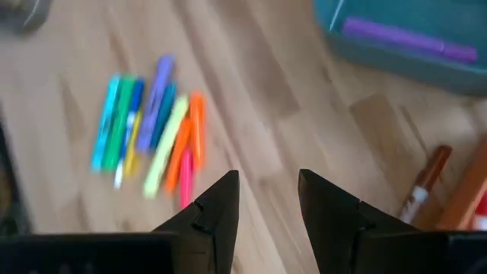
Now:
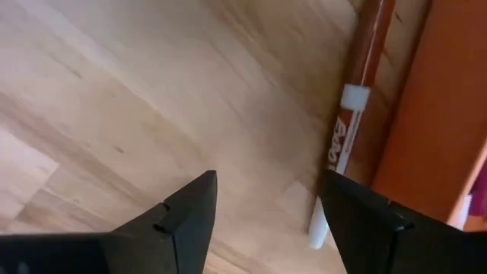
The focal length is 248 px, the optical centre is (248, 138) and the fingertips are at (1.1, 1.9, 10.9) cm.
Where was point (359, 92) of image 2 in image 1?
[421, 191]
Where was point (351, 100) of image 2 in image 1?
[417, 194]
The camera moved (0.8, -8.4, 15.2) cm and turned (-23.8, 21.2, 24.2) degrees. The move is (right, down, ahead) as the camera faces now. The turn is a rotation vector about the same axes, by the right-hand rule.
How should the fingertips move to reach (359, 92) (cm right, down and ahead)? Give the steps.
Same point in image 1: (421, 191)
Lens distortion: small
With the camera's turn undone = (421, 191) rotated by (23.8, -21.2, -24.2) degrees = (300, 39)
Shift in x = 300 - 359 = -59 px
Pixels from centre = 300 - 248 = 52 px
Depth = (focal length * move right - pixels from centre * move ahead) / shift = (248 * 0.8 - 52 * 15.2) / (-59) = (198.4 - 790.4) / (-59) = -592 / (-59) = 10.0 cm
Right of the camera = (x - centre x) * depth / focal length = (359 - 248) * 10.0 / 248 = 4.5 cm
Down from the camera = (y - centre y) * depth / focal length = (92 - 138) * 10.0 / 248 = -1.9 cm
Offset = (right, down, depth) - fingertips = (4.5, -1.9, 10.0) - (1.1, 1.9, 10.9) = (3.4, -3.8, -0.9) cm
Between the fingers? no
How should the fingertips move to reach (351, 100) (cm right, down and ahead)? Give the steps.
Same point in image 1: (417, 194)
Lens distortion: small
With the camera's turn undone = (417, 194) rotated by (23.8, -21.2, -24.2) degrees = (297, 43)
Shift in y = 43 - 100 = -57 px
Pixels from centre = 43 - 138 = -95 px
Depth = (focal length * move down - pixels from centre * move ahead) / shift = (248 * (-8.4) - (-95) * 15.2) / (-57) = (-2083.2 - (-1444)) / (-57) = -639.2 / (-57) = 11.2 cm
Right of the camera = (x - centre x) * depth / focal length = (351 - 248) * 11.2 / 248 = 4.7 cm
Down from the camera = (y - centre y) * depth / focal length = (100 - 138) * 11.2 / 248 = -1.7 cm
Offset = (right, down, depth) - fingertips = (4.7, -1.7, 11.2) - (1.1, 1.9, 10.9) = (3.6, -3.6, 0.3) cm
Between the fingers? no
